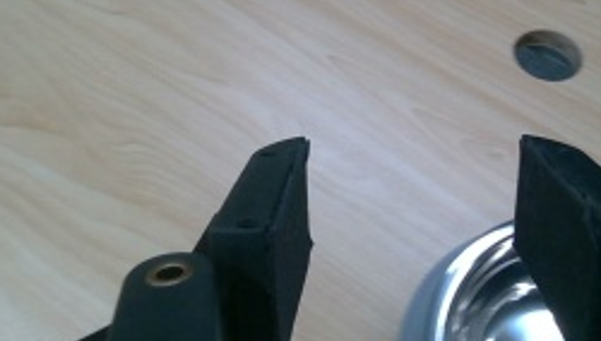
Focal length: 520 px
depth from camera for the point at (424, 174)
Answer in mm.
319
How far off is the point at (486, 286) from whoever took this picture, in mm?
253
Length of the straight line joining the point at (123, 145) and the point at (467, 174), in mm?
221
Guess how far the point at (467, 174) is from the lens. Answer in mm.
314
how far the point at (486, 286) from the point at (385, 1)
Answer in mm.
238
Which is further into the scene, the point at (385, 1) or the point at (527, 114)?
point at (385, 1)
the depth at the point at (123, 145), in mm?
355
